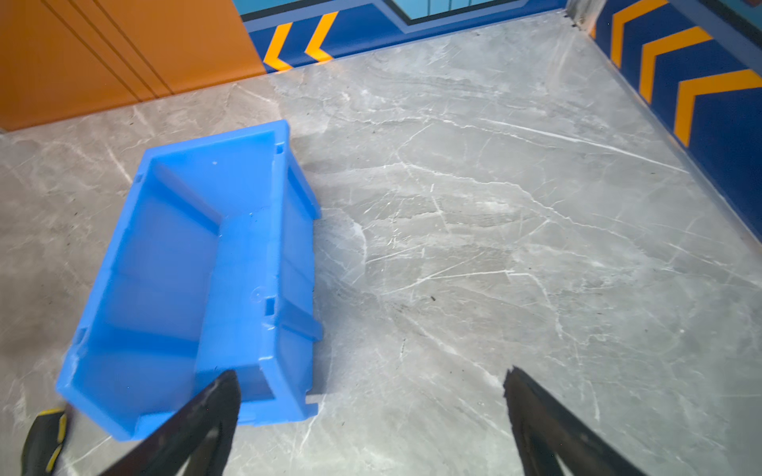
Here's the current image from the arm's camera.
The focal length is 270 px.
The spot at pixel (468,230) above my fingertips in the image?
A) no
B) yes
B
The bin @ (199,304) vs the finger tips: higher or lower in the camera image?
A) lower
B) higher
B
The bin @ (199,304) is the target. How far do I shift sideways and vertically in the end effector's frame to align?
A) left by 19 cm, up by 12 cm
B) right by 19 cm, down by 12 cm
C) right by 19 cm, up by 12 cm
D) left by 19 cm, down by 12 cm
D
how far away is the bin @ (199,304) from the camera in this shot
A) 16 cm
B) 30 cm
B
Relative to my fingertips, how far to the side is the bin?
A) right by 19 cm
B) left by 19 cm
B
